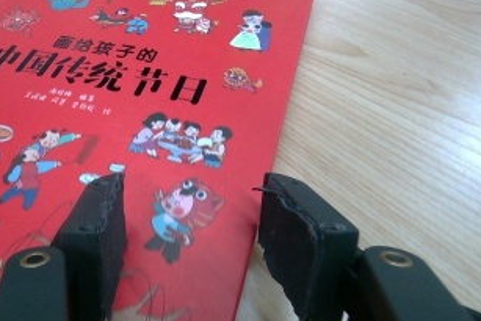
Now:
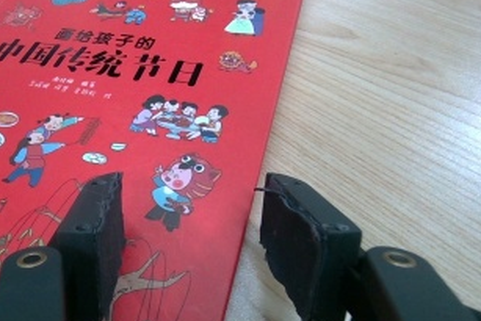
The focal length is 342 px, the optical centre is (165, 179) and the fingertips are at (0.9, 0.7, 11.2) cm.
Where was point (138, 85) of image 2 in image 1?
[139, 101]
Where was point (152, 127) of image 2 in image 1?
[153, 148]
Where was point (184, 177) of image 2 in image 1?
[185, 204]
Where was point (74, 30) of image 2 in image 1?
[73, 38]
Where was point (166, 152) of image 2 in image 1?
[167, 176]
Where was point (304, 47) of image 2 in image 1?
[311, 65]
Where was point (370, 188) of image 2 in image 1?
[377, 220]
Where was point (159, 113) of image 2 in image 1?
[160, 133]
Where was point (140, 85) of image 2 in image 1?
[141, 101]
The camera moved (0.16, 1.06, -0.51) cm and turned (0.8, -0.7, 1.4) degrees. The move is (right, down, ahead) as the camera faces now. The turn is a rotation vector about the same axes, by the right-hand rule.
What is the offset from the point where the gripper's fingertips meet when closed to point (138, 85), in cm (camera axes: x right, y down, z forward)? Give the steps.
Match in image 1: (139, 101)
Lens distortion: small
With the camera's turn undone = (139, 101) rotated by (-0.8, 0.7, -1.4) degrees = (141, 107)
Shift in y = 107 - 85 = 22 px
Pixels from centre = 107 - 179 = -72 px
Depth = (focal length × move down - pixels from centre × move ahead) / shift = (342 × 1.06 - (-72) × (-0.51)) / 22 = (362.52 - 36.72) / 22 = 325.8 / 22 = 14.8 cm
Right of the camera = (x - centre x) × depth / focal length = (138 - 165) × 14.8 / 342 = -1.2 cm
Down from the camera = (y - centre y) × depth / focal length = (85 - 179) × 14.8 / 342 = -4.1 cm
From the fingertips = (right, down, depth) - fingertips = (-1.2, -4.1, 14.8) - (0.9, 0.7, 11.2) = (-2.1, -4.8, 3.6) cm
Between the fingers? no
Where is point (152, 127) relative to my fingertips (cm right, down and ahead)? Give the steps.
Match in image 1: (153, 148)
Lens distortion: small
With the camera's turn undone = (153, 148) rotated by (-0.8, 0.7, -1.4) degrees = (156, 153)
Shift in y = 153 - 127 = 26 px
Pixels from centre = 153 - 179 = -26 px
Depth = (focal length × move down - pixels from centre × move ahead) / shift = (342 × 1.06 - (-26) × (-0.51)) / 26 = (362.52 - 13.26) / 26 = 349.26 / 26 = 13.4 cm
Right of the camera = (x - centre x) × depth / focal length = (152 - 165) × 13.4 / 342 = -0.5 cm
Down from the camera = (y - centre y) × depth / focal length = (127 - 179) × 13.4 / 342 = -2.0 cm
From the fingertips = (right, down, depth) - fingertips = (-0.5, -2.0, 13.4) - (0.9, 0.7, 11.2) = (-1.4, -2.7, 2.2) cm
Between the fingers? no
